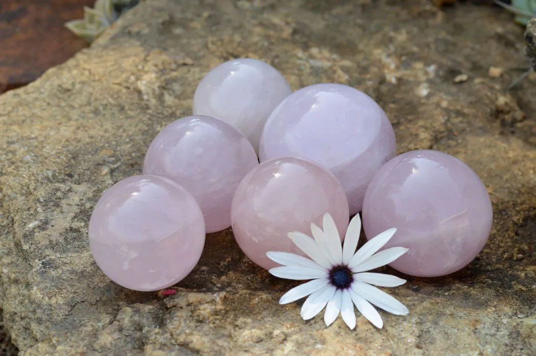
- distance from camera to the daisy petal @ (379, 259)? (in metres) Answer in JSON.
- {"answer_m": 0.371}
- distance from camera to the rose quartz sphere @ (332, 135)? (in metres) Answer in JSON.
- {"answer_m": 0.401}
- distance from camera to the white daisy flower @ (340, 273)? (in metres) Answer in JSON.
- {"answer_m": 0.374}
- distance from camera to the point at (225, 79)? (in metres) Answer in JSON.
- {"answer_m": 0.440}
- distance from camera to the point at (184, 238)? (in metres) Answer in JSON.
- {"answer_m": 0.370}
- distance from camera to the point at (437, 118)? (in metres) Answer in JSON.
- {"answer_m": 0.499}
